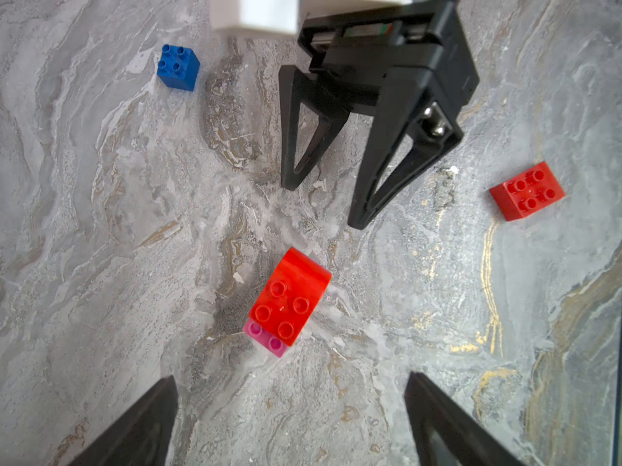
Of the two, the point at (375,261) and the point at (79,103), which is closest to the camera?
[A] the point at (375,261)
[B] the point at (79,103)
[A] the point at (375,261)
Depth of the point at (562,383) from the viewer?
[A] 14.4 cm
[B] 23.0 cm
[B] 23.0 cm
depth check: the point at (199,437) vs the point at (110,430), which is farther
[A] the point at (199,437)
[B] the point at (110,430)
[A] the point at (199,437)
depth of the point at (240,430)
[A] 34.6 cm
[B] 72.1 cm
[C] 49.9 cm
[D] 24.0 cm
[D] 24.0 cm
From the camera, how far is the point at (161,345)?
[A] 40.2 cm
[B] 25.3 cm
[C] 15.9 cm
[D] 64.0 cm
[B] 25.3 cm
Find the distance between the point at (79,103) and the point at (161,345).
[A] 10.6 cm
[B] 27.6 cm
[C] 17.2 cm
[B] 27.6 cm
